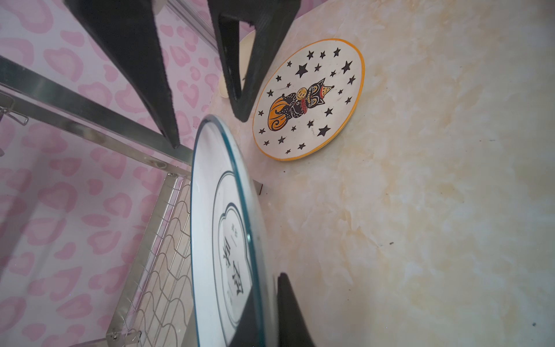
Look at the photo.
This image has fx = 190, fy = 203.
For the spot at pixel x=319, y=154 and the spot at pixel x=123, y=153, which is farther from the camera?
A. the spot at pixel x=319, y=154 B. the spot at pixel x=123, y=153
B
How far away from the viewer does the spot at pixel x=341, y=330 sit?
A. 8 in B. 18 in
A
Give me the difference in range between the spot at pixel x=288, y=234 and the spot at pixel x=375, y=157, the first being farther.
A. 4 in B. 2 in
B
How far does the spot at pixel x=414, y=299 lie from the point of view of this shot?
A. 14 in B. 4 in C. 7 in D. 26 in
C
